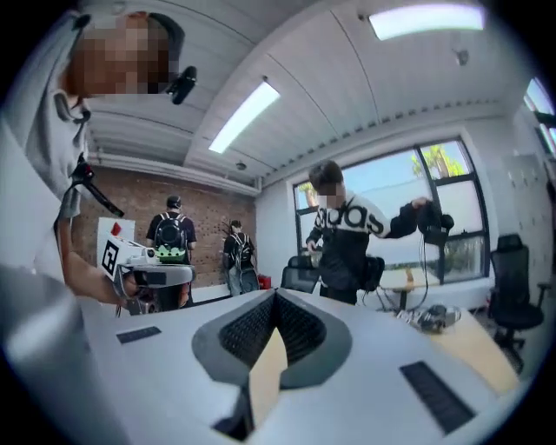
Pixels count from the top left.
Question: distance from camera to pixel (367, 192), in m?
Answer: approx. 2.077 m

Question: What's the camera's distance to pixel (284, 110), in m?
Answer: approx. 1.428 m

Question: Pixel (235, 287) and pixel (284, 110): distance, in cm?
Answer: approx. 272.4 cm

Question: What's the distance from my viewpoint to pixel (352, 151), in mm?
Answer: approx. 1887 mm

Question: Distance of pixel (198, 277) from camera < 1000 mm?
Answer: no

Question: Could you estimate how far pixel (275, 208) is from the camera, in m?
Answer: approx. 3.085 m

